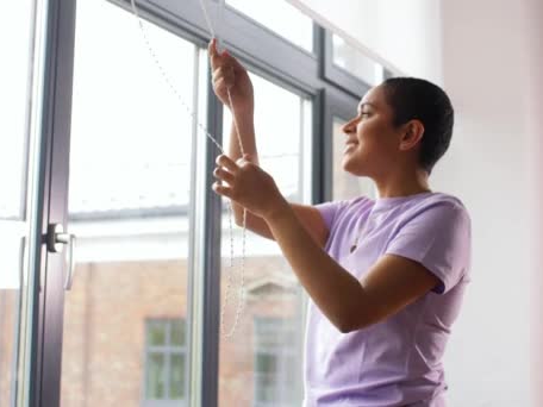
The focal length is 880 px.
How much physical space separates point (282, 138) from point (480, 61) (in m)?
0.86

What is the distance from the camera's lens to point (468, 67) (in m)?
3.08

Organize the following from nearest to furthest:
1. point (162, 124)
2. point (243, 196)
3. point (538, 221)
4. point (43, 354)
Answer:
point (243, 196) < point (43, 354) < point (162, 124) < point (538, 221)

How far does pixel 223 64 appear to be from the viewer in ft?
4.75

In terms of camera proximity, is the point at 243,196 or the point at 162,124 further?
the point at 162,124

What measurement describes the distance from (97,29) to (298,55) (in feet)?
2.20

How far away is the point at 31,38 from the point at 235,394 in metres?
1.21

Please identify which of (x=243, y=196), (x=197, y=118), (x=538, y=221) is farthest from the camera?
(x=538, y=221)

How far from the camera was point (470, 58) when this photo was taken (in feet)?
10.1

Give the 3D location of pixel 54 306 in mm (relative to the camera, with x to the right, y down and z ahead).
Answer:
(-399, 189, 1602)

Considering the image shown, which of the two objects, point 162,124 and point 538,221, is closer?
point 162,124

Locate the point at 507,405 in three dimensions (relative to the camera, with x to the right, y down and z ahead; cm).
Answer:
(77, 66, 289)

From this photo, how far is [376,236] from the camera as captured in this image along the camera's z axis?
140 cm

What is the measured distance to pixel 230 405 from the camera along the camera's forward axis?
236 centimetres

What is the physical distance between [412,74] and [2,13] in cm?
169

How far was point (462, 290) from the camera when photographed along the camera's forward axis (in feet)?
4.69

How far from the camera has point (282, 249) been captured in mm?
1241

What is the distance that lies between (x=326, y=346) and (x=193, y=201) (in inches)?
34.7

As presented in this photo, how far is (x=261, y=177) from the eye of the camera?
1233 mm

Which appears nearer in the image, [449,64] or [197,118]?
[197,118]

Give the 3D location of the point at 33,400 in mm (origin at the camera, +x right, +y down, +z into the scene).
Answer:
(-425, 353, 1560)

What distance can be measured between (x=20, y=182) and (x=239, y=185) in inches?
22.4

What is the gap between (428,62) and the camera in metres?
3.11
